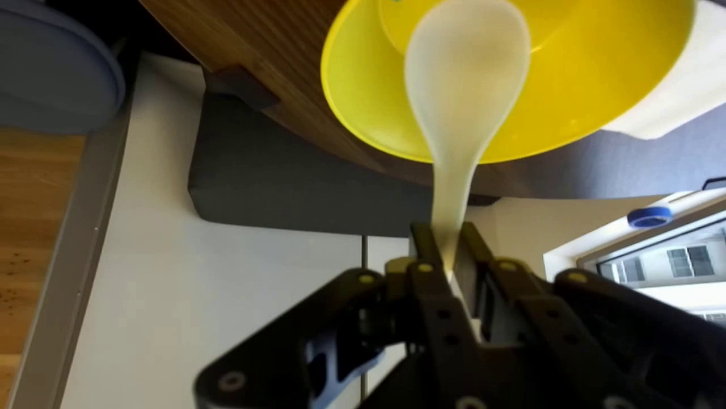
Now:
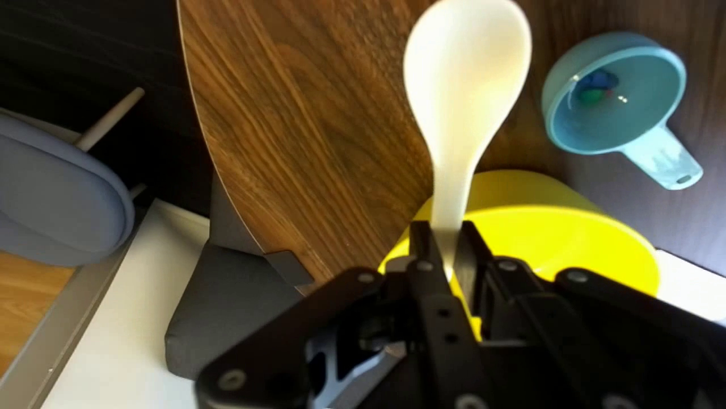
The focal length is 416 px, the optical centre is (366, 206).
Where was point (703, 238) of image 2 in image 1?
out of view
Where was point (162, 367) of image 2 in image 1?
[194, 216]
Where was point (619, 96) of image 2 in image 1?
out of view
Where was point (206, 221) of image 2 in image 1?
[198, 69]
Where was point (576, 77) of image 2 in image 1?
out of view
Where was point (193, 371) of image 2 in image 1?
[224, 216]
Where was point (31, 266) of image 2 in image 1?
[43, 137]
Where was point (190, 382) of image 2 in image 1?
[224, 225]
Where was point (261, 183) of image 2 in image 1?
out of view
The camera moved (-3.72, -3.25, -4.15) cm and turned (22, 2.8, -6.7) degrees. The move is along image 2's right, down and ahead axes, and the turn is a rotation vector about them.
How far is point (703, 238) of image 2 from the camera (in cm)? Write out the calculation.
Same point in image 1: out of view, so can't triangulate
Depth: about 31.4 cm
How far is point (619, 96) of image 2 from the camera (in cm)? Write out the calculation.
Same point in image 1: out of view, so can't triangulate
Depth: about 21.7 cm
